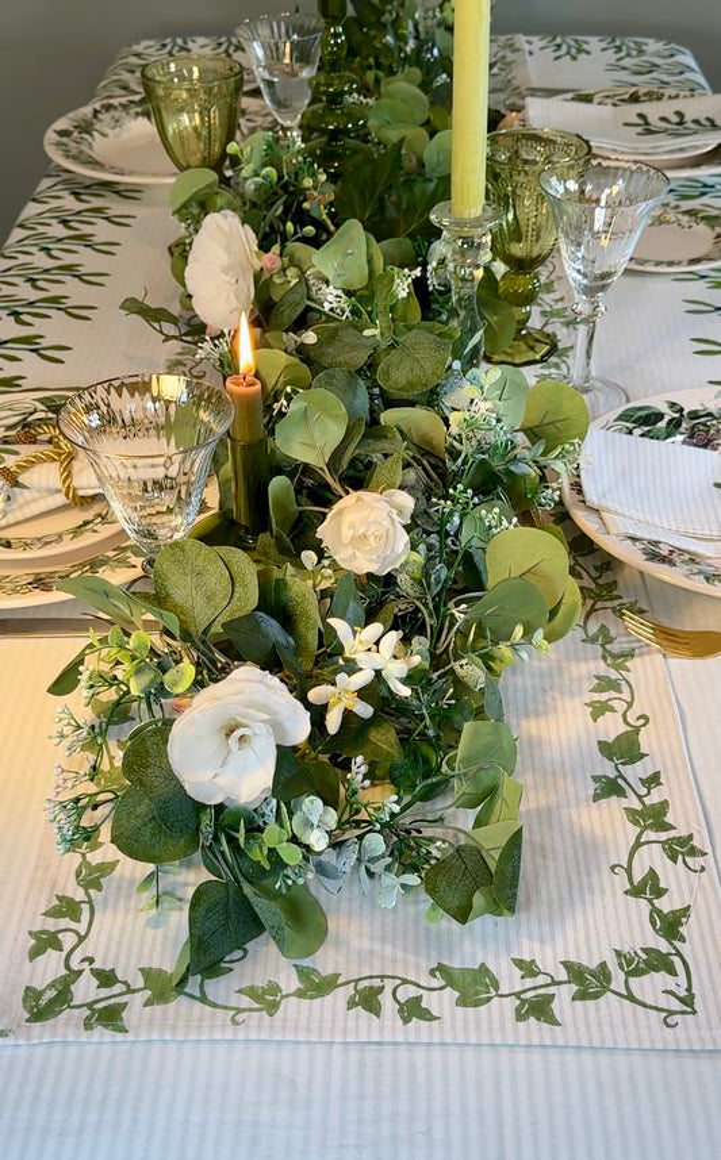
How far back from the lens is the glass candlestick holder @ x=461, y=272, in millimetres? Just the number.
1130
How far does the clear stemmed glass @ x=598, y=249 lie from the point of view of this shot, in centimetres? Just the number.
122
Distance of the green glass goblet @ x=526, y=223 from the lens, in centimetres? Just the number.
130
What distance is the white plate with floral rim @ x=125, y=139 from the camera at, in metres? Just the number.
1.72
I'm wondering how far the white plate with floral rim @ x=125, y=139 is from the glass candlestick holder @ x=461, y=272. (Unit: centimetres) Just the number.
69
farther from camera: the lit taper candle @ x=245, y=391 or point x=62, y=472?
point x=62, y=472
